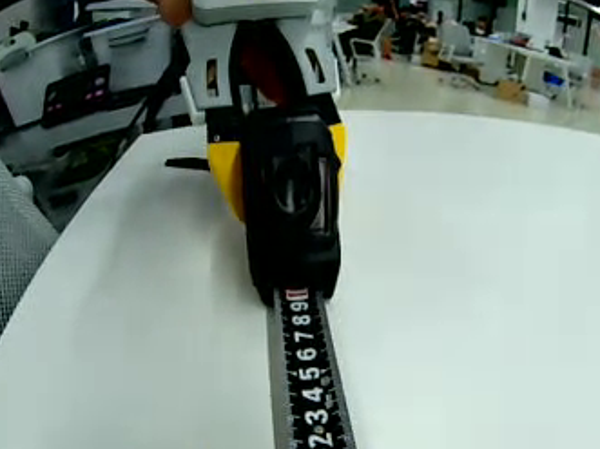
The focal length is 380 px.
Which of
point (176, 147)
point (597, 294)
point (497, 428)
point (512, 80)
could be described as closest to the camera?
point (497, 428)

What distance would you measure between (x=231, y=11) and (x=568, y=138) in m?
0.52

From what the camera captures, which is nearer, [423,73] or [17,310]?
[17,310]

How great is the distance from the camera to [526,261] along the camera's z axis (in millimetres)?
218

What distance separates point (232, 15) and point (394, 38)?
5395 mm

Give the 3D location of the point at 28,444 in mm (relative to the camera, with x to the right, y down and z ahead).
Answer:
(-129, 94, 121)

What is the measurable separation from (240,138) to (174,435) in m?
0.16

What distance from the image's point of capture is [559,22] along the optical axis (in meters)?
3.99

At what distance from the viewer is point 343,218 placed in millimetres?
274

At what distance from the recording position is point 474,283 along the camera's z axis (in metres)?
0.20

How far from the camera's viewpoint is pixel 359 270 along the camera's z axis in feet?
0.72

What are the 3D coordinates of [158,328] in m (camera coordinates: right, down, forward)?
(-0.075, 0.052, 0.186)

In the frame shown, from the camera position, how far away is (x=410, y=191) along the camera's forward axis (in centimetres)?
30.7

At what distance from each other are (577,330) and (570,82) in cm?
509.8

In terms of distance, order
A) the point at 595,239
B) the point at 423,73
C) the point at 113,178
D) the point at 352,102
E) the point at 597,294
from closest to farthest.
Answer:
the point at 597,294 → the point at 595,239 → the point at 113,178 → the point at 352,102 → the point at 423,73

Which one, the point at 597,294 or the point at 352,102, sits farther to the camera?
the point at 352,102

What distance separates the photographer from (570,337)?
15.9 cm

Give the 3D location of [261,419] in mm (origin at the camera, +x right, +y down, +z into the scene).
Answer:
(-17, 78, 140)

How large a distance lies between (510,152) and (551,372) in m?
0.32

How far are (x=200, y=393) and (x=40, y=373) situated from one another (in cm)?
9.5

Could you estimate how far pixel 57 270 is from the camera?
9.31 inches

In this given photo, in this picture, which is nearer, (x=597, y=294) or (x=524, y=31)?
(x=597, y=294)

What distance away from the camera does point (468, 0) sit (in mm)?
4626
